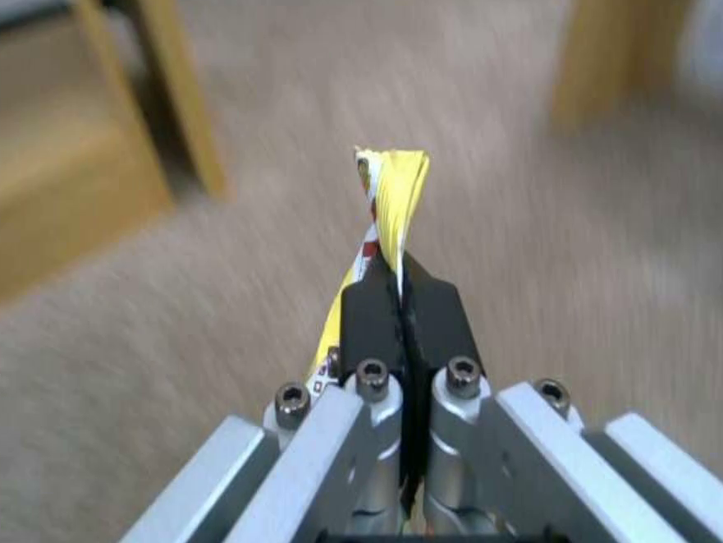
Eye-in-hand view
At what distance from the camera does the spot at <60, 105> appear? 51.2 cm
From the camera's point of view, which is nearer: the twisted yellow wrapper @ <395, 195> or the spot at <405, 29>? the twisted yellow wrapper @ <395, 195>
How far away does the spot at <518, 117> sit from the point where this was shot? 61.8 cm
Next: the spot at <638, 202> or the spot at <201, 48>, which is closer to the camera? the spot at <638, 202>
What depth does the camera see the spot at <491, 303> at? 43.5 cm
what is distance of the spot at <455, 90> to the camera 66.9 cm
